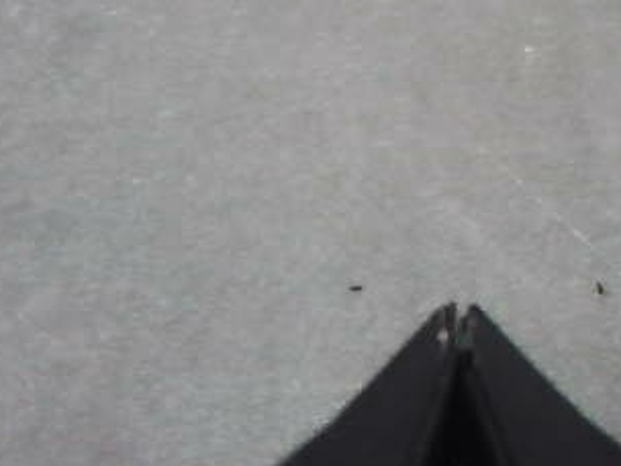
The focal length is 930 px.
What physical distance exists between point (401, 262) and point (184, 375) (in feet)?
0.233

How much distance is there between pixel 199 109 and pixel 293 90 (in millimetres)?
37

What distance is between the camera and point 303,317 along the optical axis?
0.912 feet

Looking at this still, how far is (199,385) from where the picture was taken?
0.266 metres

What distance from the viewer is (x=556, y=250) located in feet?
0.923

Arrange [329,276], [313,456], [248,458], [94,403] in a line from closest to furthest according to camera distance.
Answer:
[313,456] < [248,458] < [94,403] < [329,276]

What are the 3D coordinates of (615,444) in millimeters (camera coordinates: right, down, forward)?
(30, 21, 90)

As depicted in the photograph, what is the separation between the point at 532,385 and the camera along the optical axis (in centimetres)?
10.3

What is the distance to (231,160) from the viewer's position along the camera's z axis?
34.1 cm

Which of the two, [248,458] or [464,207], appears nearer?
[248,458]

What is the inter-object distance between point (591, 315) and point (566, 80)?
122 mm

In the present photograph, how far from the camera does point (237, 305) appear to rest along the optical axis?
0.287 m

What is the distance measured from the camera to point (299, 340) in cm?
27.2

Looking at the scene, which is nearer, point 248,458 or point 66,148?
point 248,458

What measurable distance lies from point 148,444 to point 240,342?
37 mm

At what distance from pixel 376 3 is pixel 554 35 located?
3.38 inches

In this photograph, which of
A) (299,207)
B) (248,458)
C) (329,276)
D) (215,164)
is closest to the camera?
(248,458)

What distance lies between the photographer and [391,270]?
28.6 centimetres

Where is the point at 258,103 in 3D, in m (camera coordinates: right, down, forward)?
(-0.020, -0.051, 0.367)

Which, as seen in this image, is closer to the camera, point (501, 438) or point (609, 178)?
point (501, 438)

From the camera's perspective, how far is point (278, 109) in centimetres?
36.1

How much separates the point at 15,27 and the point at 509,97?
231 millimetres

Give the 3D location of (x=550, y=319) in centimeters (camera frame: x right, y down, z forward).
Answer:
(6.8, 2.5, 26.1)
